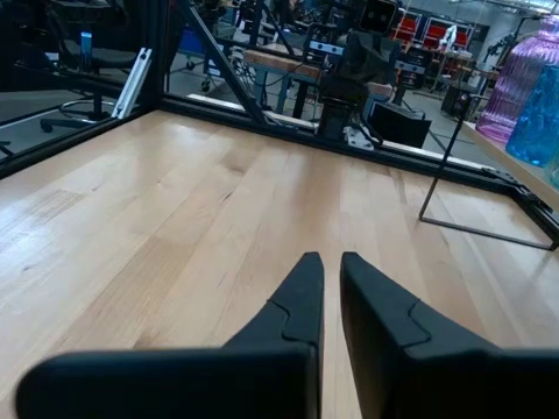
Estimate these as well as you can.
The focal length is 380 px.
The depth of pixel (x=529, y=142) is 33.9 cm.
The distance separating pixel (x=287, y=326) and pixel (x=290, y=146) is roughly 67.2 cm.
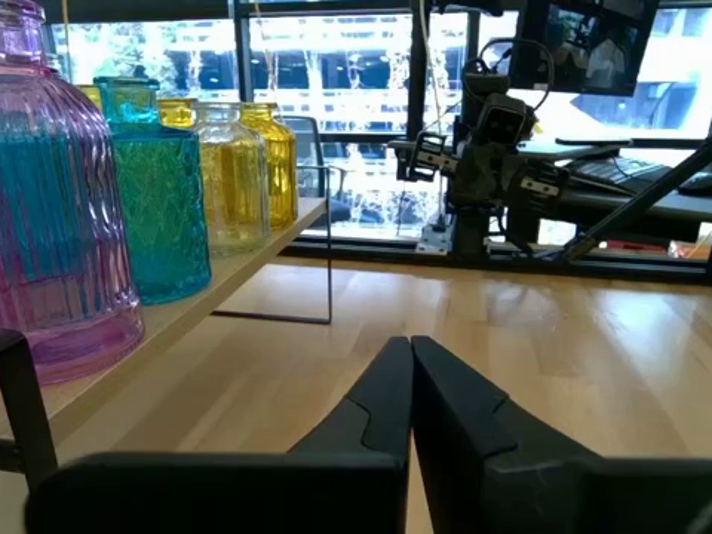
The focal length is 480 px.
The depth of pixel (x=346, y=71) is 179.1 cm.
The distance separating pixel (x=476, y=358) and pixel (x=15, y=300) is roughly 39.1 cm.
